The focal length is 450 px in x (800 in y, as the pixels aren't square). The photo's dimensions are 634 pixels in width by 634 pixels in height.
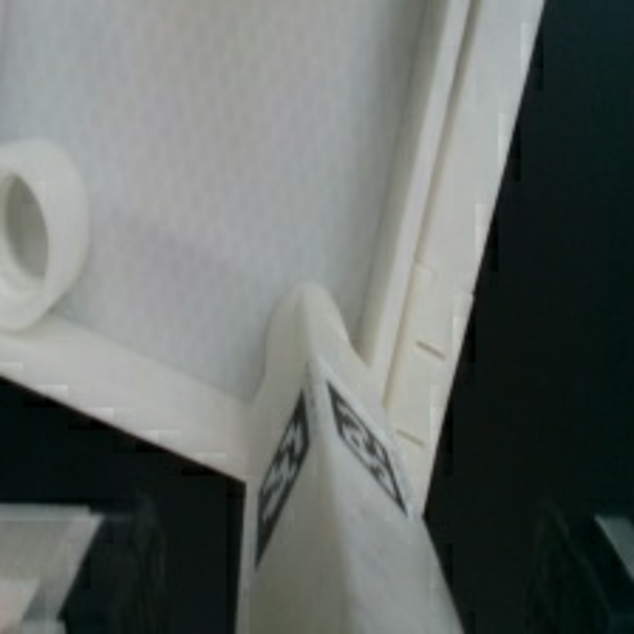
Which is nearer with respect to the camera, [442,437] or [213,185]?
[213,185]

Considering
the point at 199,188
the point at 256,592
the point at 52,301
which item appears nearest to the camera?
the point at 256,592

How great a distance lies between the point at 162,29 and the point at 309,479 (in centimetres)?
11.8

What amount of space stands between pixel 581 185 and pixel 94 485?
0.699ft

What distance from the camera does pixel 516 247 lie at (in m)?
0.188

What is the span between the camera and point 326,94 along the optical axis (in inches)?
6.65

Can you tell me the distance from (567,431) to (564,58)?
92mm

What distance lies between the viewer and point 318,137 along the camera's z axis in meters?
0.171

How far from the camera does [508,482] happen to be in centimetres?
20.4

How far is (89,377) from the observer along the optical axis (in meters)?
0.151

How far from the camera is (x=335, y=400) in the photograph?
10.5 centimetres

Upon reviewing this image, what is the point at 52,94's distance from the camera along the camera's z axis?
0.160m

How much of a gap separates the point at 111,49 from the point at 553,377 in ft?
0.636

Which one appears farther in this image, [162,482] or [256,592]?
[162,482]

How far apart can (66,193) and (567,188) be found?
0.629 feet

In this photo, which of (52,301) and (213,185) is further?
(213,185)

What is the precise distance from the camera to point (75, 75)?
16.0 centimetres

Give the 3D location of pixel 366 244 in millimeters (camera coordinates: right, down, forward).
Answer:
(18, -15, 178)

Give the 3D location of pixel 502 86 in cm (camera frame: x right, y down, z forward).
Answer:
(6.0, -4.2, 15.0)

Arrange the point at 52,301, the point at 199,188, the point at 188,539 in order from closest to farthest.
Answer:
the point at 52,301 → the point at 199,188 → the point at 188,539

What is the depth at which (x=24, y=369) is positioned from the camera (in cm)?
14.7

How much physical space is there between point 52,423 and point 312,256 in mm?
110

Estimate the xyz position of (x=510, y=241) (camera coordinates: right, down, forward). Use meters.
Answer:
(0.079, -0.016, 0.187)
